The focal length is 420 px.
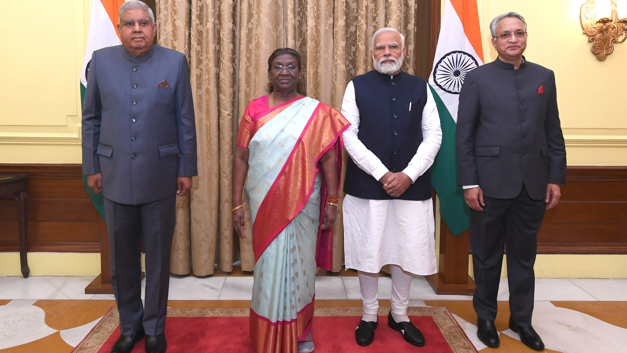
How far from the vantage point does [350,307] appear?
8.97ft

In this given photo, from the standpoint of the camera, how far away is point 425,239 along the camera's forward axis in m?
2.23

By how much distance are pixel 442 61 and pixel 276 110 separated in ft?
4.35

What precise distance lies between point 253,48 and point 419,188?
168 cm

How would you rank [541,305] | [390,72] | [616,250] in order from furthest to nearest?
[616,250] → [541,305] → [390,72]

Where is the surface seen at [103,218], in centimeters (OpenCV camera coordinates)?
(-140, 28, 283)

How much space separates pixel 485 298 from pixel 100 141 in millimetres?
2159

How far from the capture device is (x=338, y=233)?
10.9ft

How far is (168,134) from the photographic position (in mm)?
2073

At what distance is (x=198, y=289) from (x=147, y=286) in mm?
949

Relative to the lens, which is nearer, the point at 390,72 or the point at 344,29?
the point at 390,72

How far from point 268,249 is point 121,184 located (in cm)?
76

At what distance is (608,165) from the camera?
3.26 meters

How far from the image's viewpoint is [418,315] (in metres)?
2.61

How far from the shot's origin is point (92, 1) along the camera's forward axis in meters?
3.05

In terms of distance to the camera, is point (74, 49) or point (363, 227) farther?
point (74, 49)

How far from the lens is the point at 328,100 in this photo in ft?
10.5

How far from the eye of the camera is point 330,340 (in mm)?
2293

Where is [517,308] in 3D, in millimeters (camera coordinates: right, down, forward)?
(1120, 726, 2318)

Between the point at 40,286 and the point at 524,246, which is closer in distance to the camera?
the point at 524,246

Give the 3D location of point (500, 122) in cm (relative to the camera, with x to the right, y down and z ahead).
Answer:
(96, -28, 216)

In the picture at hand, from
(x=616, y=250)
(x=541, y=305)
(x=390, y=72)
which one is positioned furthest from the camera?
(x=616, y=250)

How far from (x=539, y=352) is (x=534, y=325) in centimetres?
31
